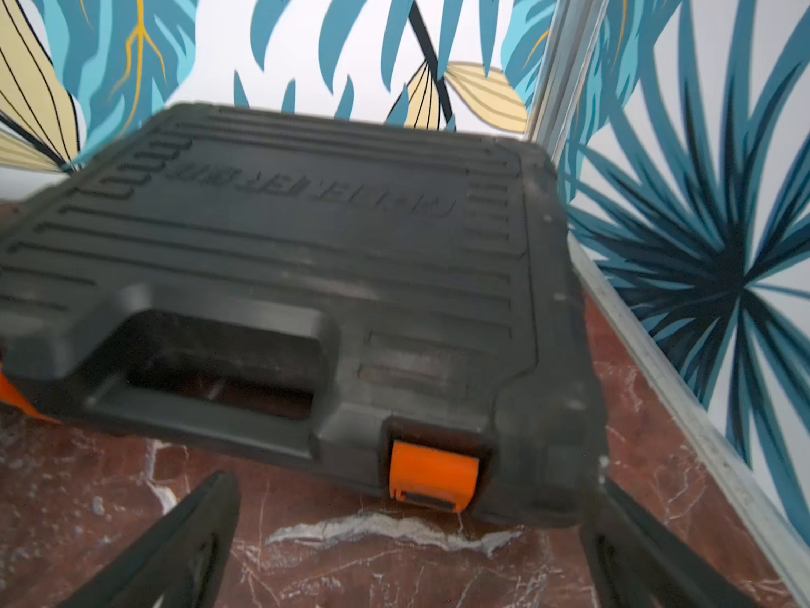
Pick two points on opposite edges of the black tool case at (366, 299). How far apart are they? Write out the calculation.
Real size ~ 34.2 cm
Opposite edges: (15, 218), (587, 350)
Size in pixels = sqrt((587 - 15)**2 + (350 - 218)**2) = 587 px
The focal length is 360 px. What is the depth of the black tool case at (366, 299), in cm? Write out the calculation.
Distance from the camera = focal length * real size / size in pixels = 360 * 34.2 / 587 = 21.0 cm
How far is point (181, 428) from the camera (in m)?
0.170
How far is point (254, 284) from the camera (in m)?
0.192
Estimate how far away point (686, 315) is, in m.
0.299
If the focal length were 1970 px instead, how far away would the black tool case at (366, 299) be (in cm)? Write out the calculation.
Distance from the camera = focal length * real size / size in pixels = 1970 * 34.2 / 587 = 114.8 cm
